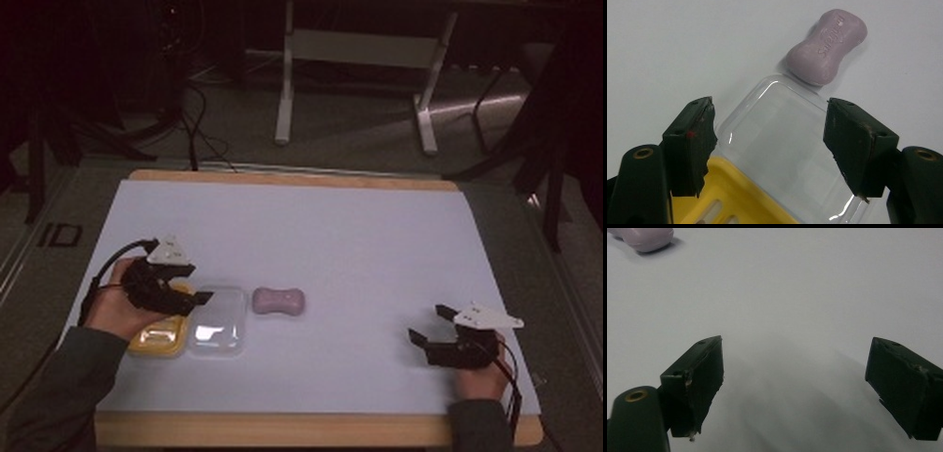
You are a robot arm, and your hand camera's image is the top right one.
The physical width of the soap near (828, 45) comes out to 1.6 inches.
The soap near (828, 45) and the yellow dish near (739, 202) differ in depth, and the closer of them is the yellow dish.
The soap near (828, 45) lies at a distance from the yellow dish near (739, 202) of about 6.3 inches.
